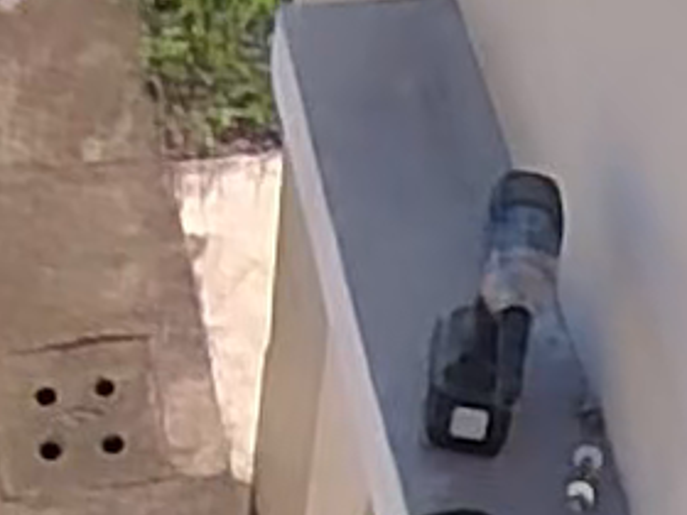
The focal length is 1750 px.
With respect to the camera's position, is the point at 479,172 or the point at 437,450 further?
the point at 479,172

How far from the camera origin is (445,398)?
4.976ft

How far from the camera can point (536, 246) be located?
1.376 meters

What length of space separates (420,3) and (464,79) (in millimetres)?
103

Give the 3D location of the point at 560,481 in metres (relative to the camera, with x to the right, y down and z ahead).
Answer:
(0.191, 0.197, 1.543)

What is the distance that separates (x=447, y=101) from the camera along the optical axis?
5.811 ft

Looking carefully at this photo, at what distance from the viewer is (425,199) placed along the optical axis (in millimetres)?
1751

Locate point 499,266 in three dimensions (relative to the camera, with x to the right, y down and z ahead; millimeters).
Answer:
(122, 7, 1371)

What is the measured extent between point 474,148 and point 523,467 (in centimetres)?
36.2

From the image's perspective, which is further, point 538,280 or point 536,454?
point 536,454

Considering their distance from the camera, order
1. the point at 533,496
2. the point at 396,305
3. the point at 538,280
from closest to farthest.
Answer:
the point at 538,280
the point at 533,496
the point at 396,305

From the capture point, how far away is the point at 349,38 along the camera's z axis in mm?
1836

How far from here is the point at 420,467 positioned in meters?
1.561

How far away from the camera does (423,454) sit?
1.555m

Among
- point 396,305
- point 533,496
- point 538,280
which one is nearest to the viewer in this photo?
point 538,280

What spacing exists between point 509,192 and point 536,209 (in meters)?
0.031

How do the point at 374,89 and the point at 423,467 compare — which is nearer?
the point at 423,467

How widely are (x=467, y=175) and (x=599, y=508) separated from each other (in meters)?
0.387

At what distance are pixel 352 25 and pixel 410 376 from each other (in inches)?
17.01

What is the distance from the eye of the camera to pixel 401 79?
70.66 inches

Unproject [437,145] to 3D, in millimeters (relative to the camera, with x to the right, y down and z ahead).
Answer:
(95, -112, 1760)

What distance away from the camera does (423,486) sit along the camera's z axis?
155.6cm

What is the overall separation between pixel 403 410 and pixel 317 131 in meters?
0.372
